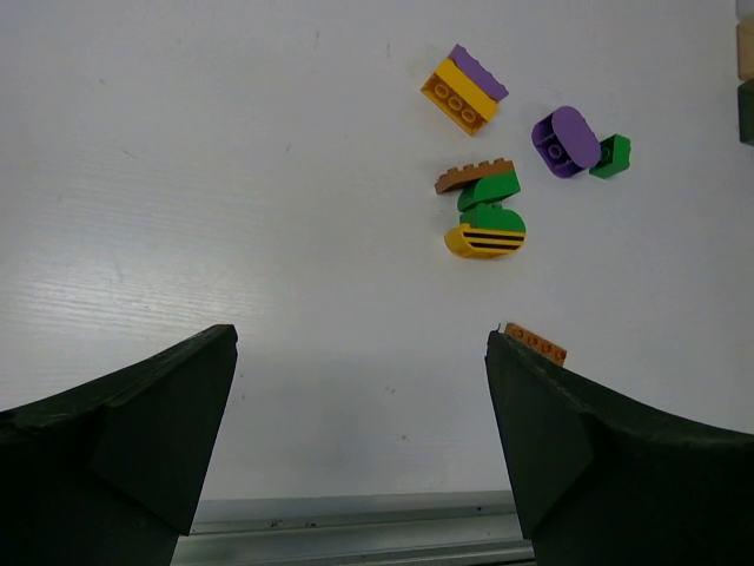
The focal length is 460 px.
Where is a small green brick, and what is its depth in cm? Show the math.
Position in the image: (610, 155)
Edge pixels: (605, 178), (622, 136)
Span in pixels = sqrt((622 - 605)^2 + (178 - 136)^2) = 45 px
True span ≈ 4.2 cm
Distance = focal length * true span / span in pixels = 460 * 4.2 / 45 = 42.9 cm
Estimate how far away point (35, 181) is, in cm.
31.6
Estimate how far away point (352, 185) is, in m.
0.39
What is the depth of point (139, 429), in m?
0.09
